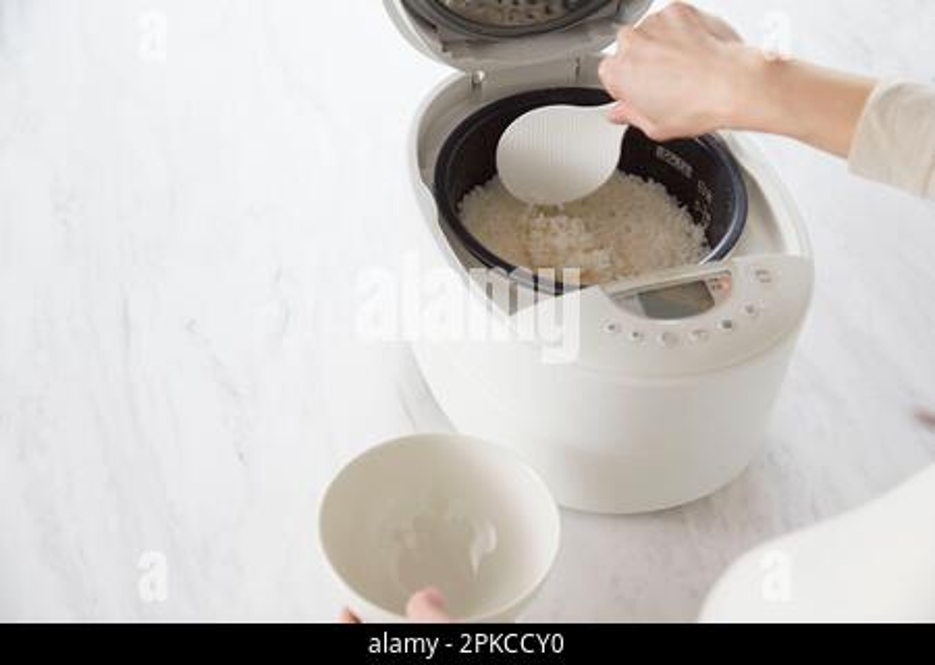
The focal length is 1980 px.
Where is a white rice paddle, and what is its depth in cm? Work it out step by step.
Pixel: (559, 154)
Opposite edges: (499, 173), (626, 129)
Span in pixels = √((626 − 499)² + (173 − 129)²) = 134 px
Actual span ≈ 8.1 cm
Distance from the camera = focal length × actual span ÷ span in pixels = 1980 × 8.1 ÷ 134 = 119.7 cm
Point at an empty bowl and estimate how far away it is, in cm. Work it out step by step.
Pixel: (439, 528)
Opposite edges: (318, 522), (559, 535)
Span in pixels = √((559 − 318)² + (535 − 522)²) = 241 px
Actual span ≈ 13.4 cm
Distance from the camera = focal length × actual span ÷ span in pixels = 1980 × 13.4 ÷ 241 = 110.1 cm
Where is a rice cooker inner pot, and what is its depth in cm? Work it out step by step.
Pixel: (638, 158)
Opposite edges: (439, 163), (746, 192)
Span in pixels = √((746 − 439)² + (192 − 163)²) = 308 px
Actual span ≈ 18.7 cm
Distance from the camera = focal length × actual span ÷ span in pixels = 1980 × 18.7 ÷ 308 = 120.2 cm
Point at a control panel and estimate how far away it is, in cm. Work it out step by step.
Pixel: (692, 316)
Opposite edges: (568, 343), (811, 291)
Span in pixels = √((811 − 568)² + (343 − 291)²) = 249 px
Actual span ≈ 13.6 cm
Distance from the camera = focal length × actual span ÷ span in pixels = 1980 × 13.6 ÷ 249 = 108.1 cm
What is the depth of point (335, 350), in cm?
126.6
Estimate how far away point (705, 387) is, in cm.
107.2
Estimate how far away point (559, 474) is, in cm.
114.3
